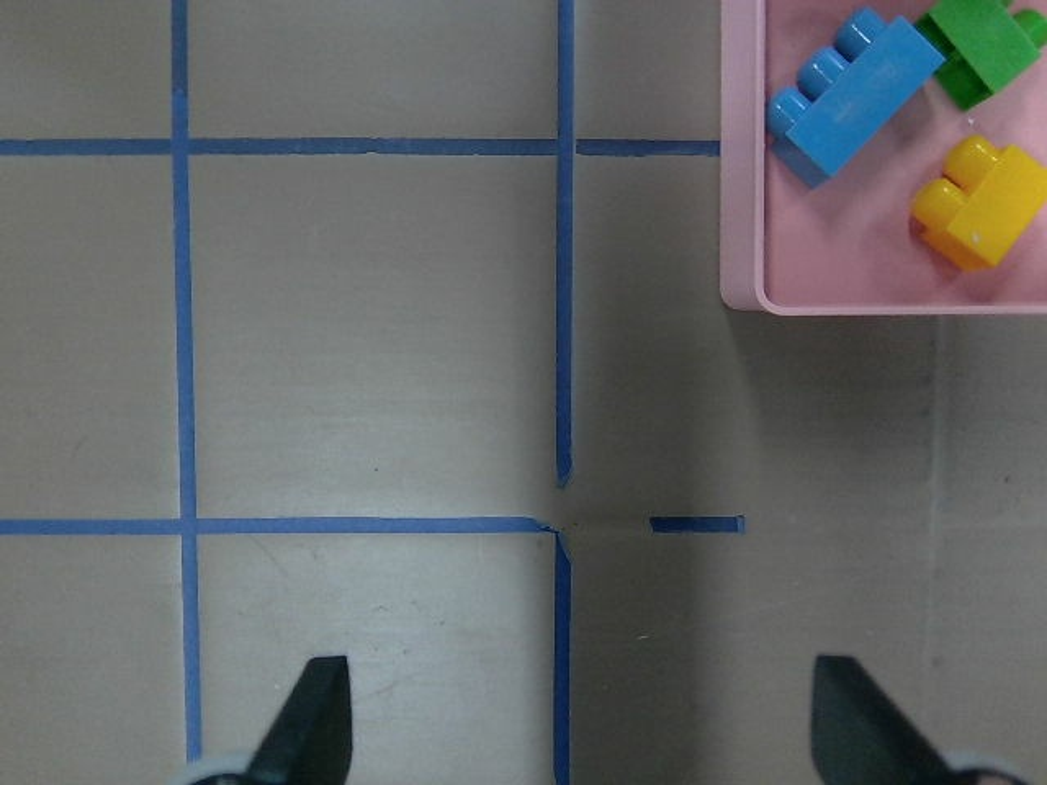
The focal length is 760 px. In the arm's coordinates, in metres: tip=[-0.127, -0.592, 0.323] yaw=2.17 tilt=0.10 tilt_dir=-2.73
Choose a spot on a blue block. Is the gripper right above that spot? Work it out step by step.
Blue block: at (856, 85)
Spot straight below the gripper: (542, 479)
Offset right in the picture ≈ 0.185 m
Offset up in the picture ≈ 0.230 m
Picture right, in the arm's axes = (cos(yaw), sin(yaw)) = (cos(2.17), sin(2.17)) = (-0.564, 0.826)
Picture up, in the arm's axes = (-sin(yaw), cos(yaw)) = (-0.826, -0.564)
Move = offset right * picture right + offset up * picture up = 0.185 * (-0.564, 0.826) + 0.230 * (-0.826, -0.564) = (-0.294, 0.023) m
Target = tip + move = (-0.127, -0.592) + (-0.294, 0.023) = (-0.421, -0.569) m
Length of the move = sqrt((-0.294)^2 + 0.023^2) = 0.295 m
Lined up (within 0.02 m)? 0.295 >= 0.02, so no
